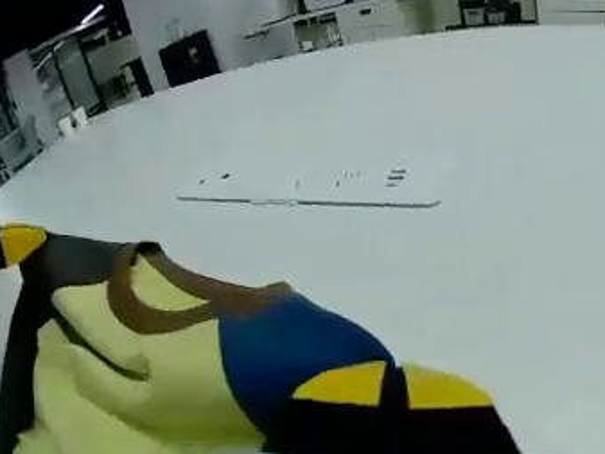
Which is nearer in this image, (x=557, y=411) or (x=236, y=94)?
(x=557, y=411)

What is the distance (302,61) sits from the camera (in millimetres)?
838

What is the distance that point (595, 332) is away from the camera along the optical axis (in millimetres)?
139

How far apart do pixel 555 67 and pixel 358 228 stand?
388mm

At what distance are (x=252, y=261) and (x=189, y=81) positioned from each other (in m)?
2.50

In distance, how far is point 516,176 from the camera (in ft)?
0.83

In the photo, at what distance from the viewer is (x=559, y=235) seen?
19.5 centimetres

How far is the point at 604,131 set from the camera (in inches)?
9.96

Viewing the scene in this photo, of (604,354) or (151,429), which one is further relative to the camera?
(151,429)

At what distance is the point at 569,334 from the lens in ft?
0.48

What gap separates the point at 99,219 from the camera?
0.47m

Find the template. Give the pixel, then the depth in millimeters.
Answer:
[307, 187], 344 millimeters

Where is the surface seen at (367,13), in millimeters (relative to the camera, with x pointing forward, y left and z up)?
(1798, -310, 1161)

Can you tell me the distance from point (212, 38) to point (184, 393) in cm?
248.3

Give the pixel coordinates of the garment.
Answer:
(137, 399)

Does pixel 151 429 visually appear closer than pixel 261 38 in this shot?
Yes

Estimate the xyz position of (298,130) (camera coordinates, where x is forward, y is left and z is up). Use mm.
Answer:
(471, 7, 122)

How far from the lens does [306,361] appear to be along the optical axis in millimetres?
131

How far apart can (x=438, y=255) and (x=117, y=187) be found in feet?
1.67
